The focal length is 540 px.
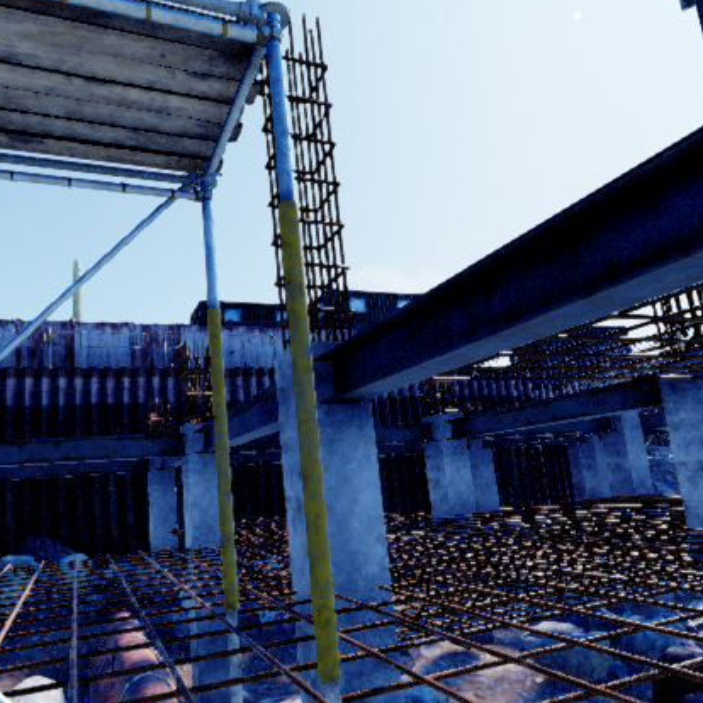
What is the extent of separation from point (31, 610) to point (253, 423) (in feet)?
9.77

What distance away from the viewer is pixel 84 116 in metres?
3.22

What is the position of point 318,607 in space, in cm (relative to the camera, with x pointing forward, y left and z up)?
(210, 14, -103)

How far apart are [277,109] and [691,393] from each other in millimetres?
6253

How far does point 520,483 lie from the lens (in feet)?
79.3

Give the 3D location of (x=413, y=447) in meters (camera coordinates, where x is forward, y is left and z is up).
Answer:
(16.81, -1.80, -3.00)

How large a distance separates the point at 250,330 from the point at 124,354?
5.25 meters

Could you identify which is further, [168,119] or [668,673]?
[168,119]

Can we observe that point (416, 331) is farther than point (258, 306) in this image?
No

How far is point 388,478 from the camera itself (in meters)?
21.3

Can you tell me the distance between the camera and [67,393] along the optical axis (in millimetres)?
16577

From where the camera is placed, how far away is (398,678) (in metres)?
4.08

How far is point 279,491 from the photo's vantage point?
19096 millimetres

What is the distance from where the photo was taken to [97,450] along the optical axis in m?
8.16

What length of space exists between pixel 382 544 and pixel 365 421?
99 centimetres

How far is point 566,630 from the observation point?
9.14 meters

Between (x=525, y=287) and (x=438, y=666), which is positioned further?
(x=438, y=666)

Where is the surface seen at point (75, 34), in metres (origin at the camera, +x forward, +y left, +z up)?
(2.67, 1.38, 1.57)

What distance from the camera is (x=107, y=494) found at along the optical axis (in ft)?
53.5

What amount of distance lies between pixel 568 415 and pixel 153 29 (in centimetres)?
777

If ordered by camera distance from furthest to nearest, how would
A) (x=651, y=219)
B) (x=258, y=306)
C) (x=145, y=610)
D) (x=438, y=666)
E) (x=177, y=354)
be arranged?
(x=258, y=306) > (x=177, y=354) > (x=145, y=610) > (x=438, y=666) > (x=651, y=219)

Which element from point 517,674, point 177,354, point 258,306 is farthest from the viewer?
point 258,306

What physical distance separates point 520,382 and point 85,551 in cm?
1909
